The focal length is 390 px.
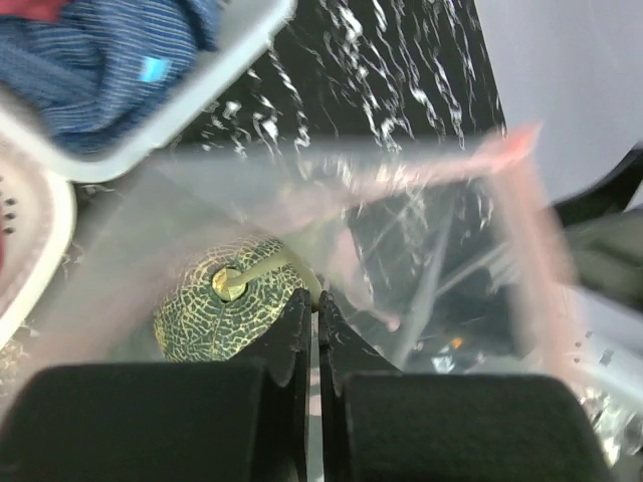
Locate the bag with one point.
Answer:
[442,242]

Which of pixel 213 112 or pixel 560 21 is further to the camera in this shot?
pixel 560 21

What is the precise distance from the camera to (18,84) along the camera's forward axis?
295 millimetres

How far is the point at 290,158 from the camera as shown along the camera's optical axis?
468mm

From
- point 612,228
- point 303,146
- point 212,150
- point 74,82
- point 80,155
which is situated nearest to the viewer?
point 612,228

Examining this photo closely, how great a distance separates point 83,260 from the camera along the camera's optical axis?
0.365 metres

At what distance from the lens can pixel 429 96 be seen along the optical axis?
57.9 cm

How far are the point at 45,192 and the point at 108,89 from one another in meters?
0.088

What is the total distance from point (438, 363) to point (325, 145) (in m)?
0.352

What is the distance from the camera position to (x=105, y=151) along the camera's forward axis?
0.295m

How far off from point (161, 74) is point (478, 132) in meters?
0.503

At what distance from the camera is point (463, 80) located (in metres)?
0.616

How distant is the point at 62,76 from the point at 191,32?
10.8 centimetres

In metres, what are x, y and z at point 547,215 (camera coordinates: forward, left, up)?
(0.300, -0.173, 0.023)

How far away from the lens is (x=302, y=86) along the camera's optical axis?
47.4cm

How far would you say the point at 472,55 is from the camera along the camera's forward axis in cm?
62.6

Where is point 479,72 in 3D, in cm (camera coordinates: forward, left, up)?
(63.5, -25.6, 28.1)

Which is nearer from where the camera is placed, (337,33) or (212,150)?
(212,150)

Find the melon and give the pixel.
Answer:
(226,302)
